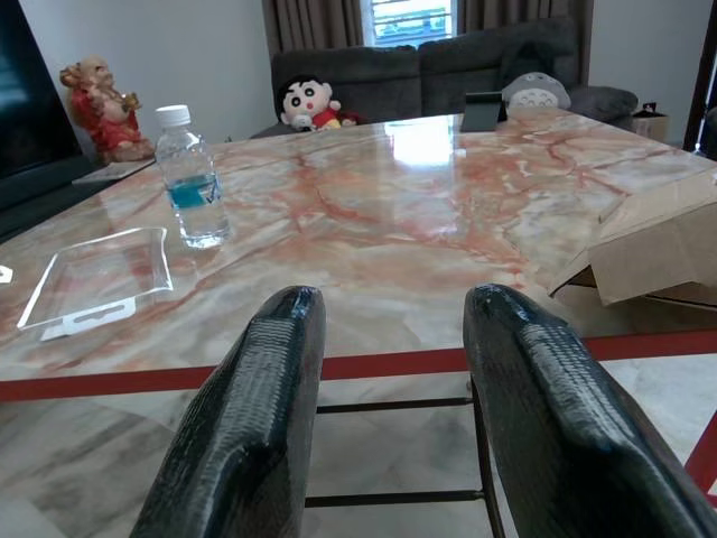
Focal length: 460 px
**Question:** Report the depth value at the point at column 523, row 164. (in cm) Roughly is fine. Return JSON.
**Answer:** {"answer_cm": 61}

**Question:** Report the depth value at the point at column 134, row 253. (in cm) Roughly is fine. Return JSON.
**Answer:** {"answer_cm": 47}

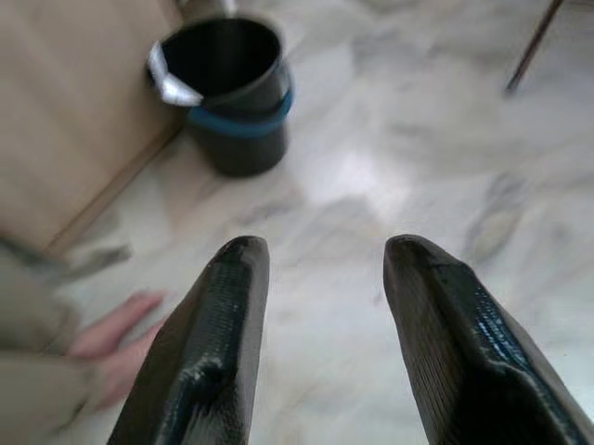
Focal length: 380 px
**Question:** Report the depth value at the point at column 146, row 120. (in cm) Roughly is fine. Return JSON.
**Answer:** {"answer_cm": 93}

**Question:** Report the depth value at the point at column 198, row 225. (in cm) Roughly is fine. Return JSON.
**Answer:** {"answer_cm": 91}

